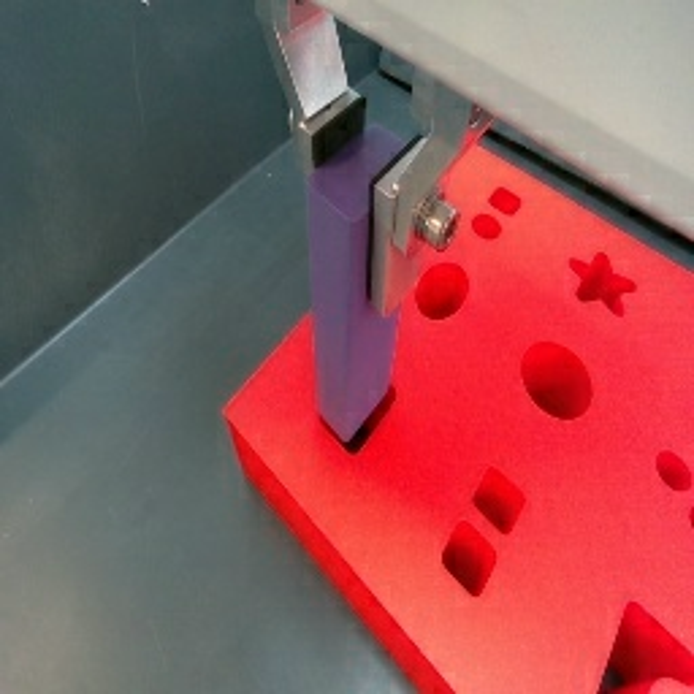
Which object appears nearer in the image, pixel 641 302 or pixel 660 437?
pixel 660 437

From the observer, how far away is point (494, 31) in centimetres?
6.8

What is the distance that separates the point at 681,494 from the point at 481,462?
8.7 centimetres

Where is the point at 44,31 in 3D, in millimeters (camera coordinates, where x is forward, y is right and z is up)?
(229, -161, 129)

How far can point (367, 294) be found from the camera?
0.15 meters

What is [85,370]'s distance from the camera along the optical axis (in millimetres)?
275

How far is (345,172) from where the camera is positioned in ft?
0.42

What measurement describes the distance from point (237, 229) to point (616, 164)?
11.97 inches

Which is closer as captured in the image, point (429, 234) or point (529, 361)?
point (429, 234)

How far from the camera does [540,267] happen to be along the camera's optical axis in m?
0.25

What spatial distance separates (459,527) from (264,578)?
10.1 cm

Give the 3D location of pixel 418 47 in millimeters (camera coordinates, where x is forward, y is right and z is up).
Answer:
(78, 15, 42)

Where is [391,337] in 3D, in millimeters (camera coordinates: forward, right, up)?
(178, 22, 3)

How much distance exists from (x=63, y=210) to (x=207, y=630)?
0.694 ft

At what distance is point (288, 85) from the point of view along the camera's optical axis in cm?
12.0

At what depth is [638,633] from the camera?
0.565ft

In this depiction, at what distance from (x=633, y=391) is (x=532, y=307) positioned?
57 mm

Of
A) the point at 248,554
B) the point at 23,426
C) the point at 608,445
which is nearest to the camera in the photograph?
the point at 608,445

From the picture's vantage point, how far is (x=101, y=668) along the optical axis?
7.80 inches

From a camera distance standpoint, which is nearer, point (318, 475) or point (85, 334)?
point (318, 475)

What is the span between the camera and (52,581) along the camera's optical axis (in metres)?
0.22

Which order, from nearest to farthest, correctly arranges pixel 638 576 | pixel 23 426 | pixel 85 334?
1. pixel 638 576
2. pixel 23 426
3. pixel 85 334

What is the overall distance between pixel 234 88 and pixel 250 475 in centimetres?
23.0
